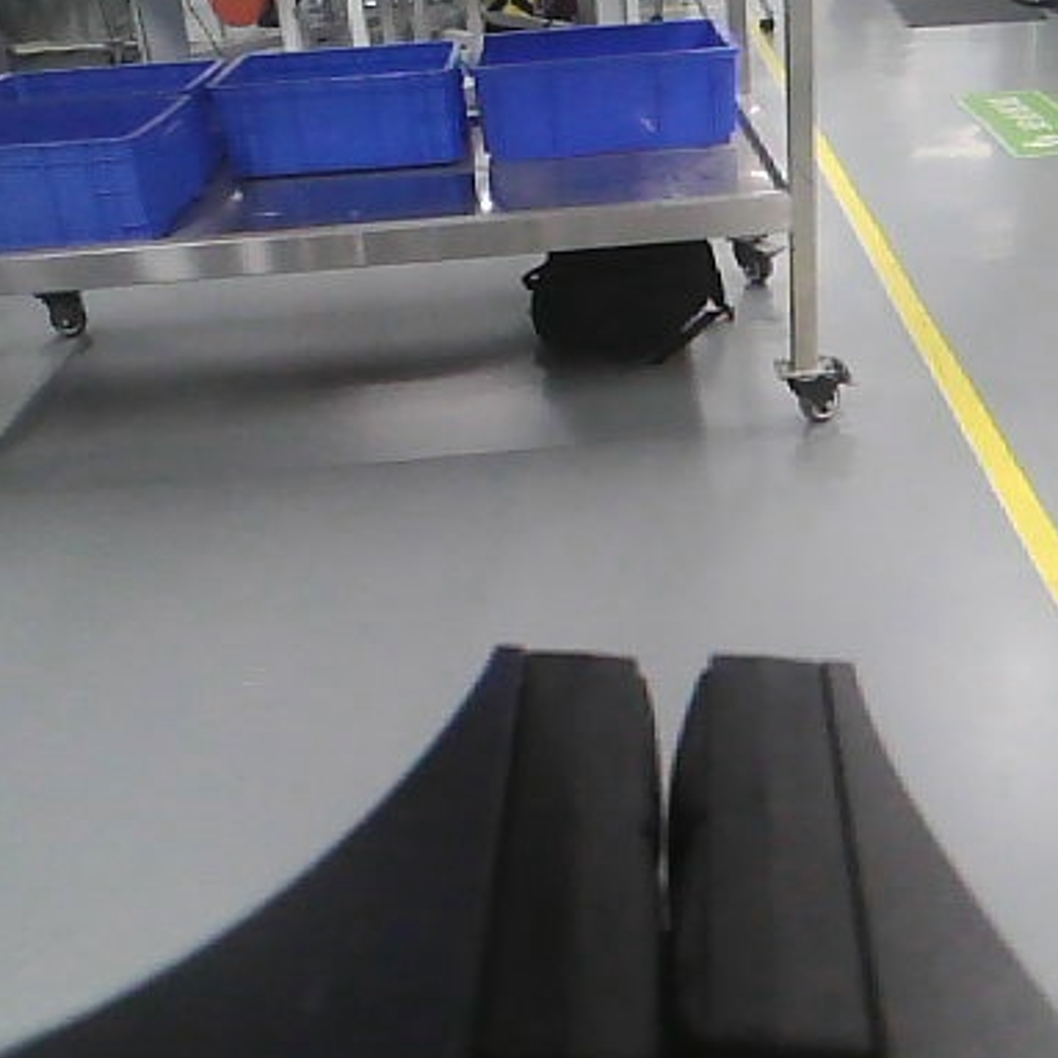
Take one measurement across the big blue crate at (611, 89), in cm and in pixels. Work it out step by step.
Real size: about 44.2 cm
Opposite edges: (477, 99), (736, 80)
Apparent size = sqrt((736 - 477)^2 + (99 - 80)^2) = 260 px
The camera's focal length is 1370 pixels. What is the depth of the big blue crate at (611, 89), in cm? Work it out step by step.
Depth = focal length * real size / apparent size = 1370 * 44.2 / 260 = 232.9 cm
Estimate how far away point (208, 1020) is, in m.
0.071
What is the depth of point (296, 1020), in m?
0.072
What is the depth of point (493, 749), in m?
0.101
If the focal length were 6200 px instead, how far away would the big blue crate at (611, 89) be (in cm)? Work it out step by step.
Depth = focal length * real size / apparent size = 6200 * 44.2 / 260 = 1054.0 cm
